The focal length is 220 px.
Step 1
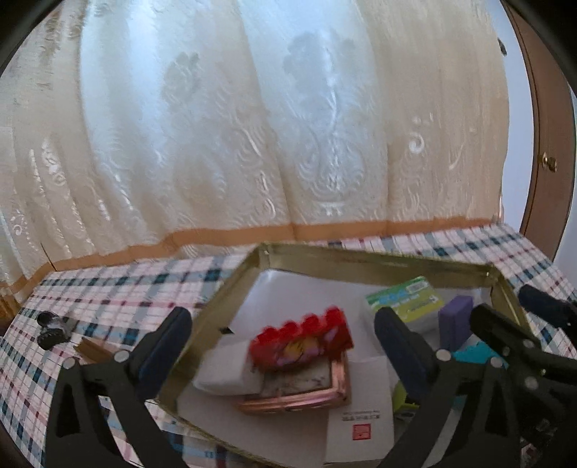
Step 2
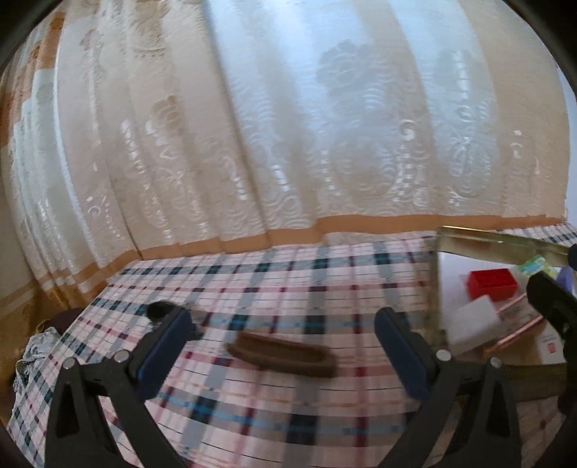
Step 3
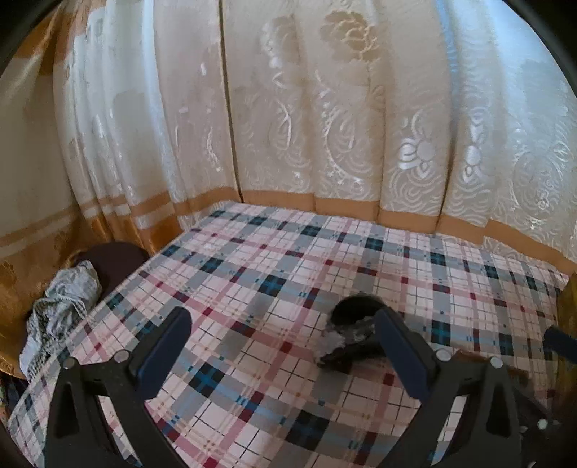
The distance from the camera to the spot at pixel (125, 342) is 16.1 cm.
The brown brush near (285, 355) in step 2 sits 16.8 cm from the camera.
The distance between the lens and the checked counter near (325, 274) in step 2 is 27.8 cm.
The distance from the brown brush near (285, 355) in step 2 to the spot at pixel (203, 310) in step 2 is 13.7 cm.
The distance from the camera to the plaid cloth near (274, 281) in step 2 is 28.7 cm.
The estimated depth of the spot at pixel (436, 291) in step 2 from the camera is 15.1 cm.
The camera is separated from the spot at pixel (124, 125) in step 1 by 22.0 cm.
